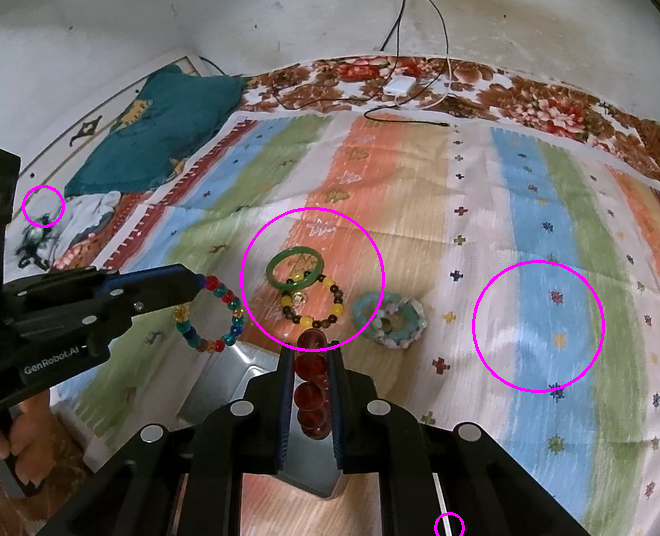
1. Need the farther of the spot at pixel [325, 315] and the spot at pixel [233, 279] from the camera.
spot at pixel [233, 279]
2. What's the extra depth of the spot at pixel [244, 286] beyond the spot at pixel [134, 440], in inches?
12.3
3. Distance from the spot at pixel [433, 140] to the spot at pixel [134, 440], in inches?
24.8
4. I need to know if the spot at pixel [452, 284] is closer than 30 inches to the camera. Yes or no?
yes
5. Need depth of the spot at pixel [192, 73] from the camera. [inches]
36.9
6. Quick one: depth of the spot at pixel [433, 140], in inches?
21.2
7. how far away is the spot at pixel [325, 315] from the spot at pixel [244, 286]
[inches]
4.6
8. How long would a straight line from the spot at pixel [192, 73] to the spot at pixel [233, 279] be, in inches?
43.6
